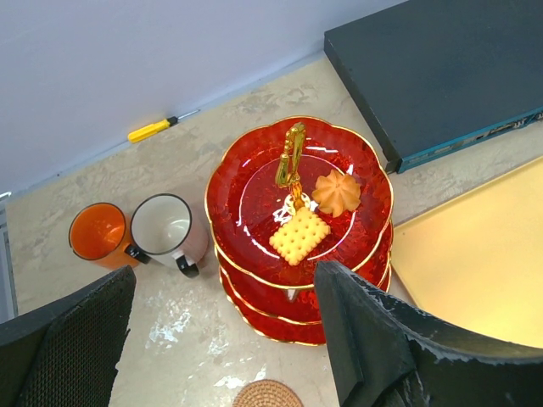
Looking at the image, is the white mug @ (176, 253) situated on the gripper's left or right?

left

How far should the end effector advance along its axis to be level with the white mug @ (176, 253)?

199 millimeters

